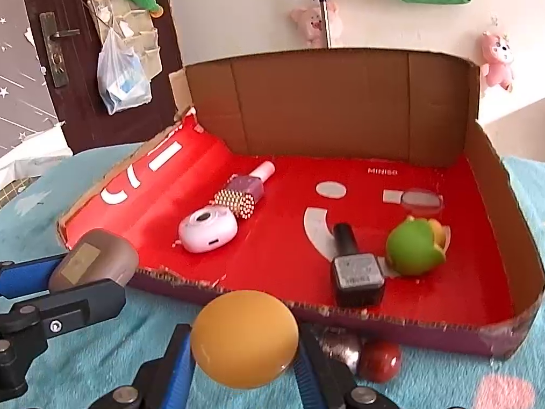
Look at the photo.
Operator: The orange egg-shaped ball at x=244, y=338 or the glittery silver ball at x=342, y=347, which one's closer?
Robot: orange egg-shaped ball
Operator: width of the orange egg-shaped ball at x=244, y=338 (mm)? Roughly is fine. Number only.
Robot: 37
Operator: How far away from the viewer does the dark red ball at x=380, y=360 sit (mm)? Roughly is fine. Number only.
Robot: 162
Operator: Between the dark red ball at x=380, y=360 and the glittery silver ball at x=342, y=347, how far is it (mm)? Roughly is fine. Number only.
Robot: 23
